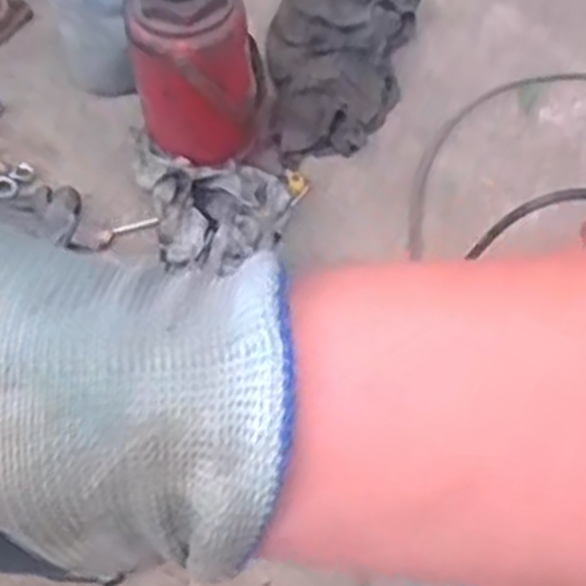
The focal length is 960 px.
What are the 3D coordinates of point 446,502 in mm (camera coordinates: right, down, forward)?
(31, 43, 194)

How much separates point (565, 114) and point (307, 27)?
0.34 m

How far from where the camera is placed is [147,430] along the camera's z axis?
0.582 feet

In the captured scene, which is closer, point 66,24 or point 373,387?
point 373,387

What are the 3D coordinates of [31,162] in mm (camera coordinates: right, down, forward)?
(-296, -148, 1116)

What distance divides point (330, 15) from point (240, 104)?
0.28m

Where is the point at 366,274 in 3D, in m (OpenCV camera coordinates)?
(0.015, -0.004, 0.202)

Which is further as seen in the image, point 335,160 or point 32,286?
point 335,160

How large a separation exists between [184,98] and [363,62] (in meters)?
0.29

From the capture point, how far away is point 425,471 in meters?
0.19

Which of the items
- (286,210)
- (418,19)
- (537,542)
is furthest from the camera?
(418,19)

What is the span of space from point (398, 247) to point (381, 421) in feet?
2.85

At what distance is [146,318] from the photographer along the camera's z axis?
0.19 meters

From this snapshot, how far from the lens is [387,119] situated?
1169 millimetres

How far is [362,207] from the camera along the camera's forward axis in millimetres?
1055

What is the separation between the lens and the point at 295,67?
3.928ft

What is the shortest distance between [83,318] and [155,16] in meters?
0.80

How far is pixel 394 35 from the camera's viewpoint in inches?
47.90

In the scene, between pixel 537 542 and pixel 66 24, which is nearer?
pixel 537 542

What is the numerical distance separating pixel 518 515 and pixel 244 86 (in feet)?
2.80

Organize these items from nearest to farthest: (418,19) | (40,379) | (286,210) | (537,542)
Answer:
1. (40,379)
2. (537,542)
3. (286,210)
4. (418,19)

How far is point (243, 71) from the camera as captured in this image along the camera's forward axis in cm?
99.2

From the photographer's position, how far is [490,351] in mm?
194
